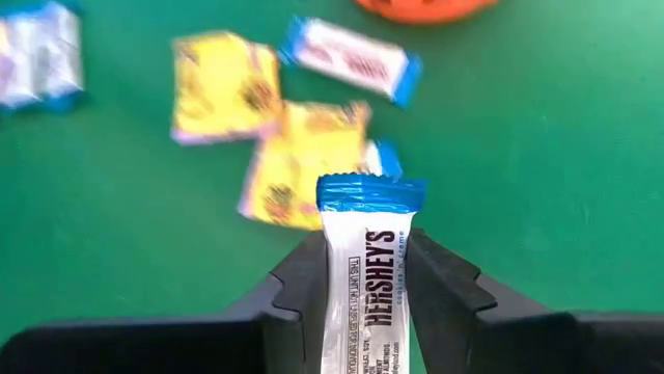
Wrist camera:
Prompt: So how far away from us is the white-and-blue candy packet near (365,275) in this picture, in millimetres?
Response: 97mm

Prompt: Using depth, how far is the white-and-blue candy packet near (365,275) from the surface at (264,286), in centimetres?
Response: 3.8cm

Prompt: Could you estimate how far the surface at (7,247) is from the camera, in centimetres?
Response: 25.6cm

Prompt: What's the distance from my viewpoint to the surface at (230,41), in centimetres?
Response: 23.7cm

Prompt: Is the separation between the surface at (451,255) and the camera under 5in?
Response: yes

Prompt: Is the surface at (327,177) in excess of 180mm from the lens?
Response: no

